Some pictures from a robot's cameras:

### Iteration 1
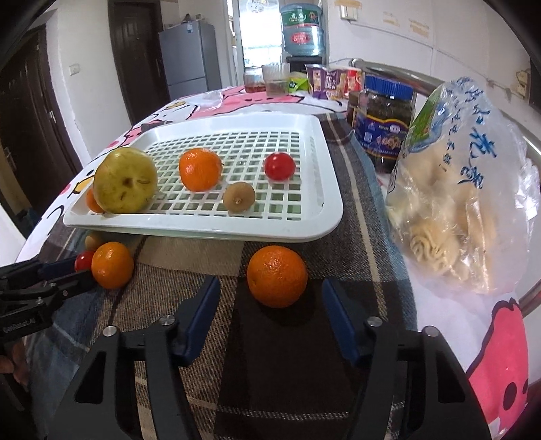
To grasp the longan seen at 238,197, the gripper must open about 2.7 centimetres.

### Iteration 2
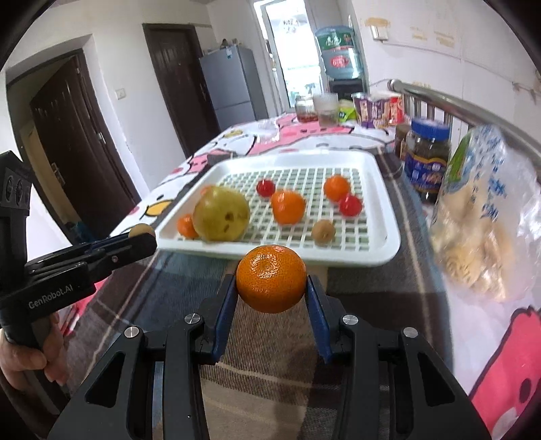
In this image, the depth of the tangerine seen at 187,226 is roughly 26.6 centimetres.
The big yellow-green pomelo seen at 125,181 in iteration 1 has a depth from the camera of 15.2 centimetres.
